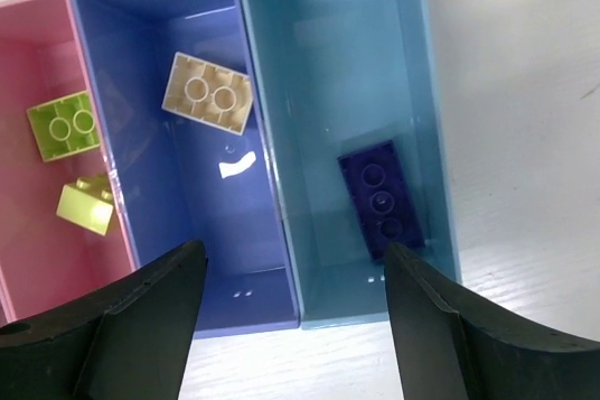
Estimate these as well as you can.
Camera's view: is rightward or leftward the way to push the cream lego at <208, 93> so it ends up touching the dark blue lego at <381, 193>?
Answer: rightward
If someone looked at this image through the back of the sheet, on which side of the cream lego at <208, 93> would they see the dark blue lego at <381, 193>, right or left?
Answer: left
